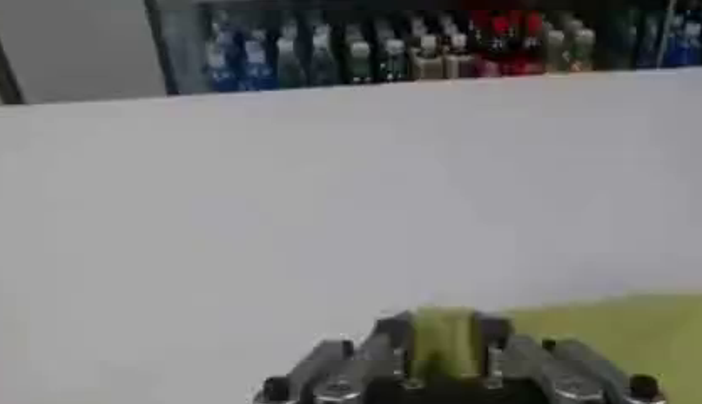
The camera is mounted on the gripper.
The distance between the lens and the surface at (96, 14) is 1.61 meters.
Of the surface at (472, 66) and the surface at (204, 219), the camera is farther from the surface at (472, 66).
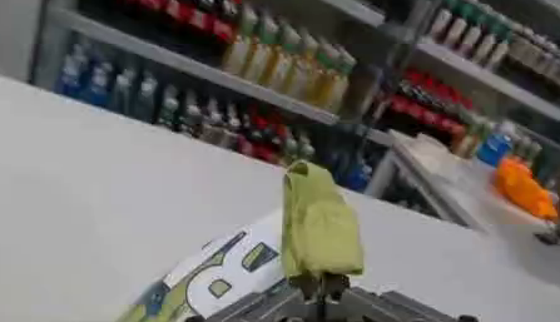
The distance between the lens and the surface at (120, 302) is 0.32 meters.
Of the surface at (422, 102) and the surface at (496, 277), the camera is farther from the surface at (422, 102).
